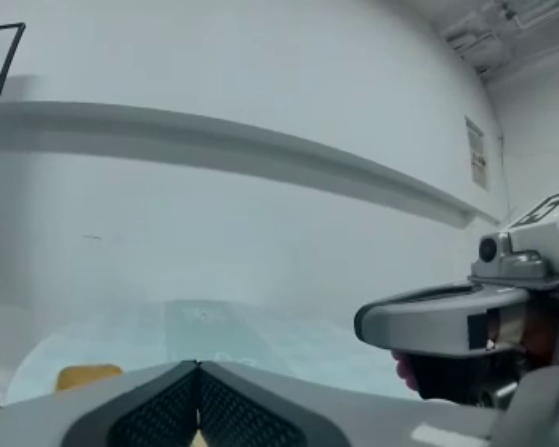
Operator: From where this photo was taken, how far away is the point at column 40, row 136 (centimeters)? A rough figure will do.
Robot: 66 cm.
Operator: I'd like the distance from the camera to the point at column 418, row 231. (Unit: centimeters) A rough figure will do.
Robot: 171 cm.
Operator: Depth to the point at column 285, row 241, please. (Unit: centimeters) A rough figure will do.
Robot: 119 cm.
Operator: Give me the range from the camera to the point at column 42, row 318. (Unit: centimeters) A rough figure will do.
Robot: 64 cm.
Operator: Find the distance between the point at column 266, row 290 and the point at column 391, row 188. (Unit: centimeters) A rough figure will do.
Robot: 103 cm.
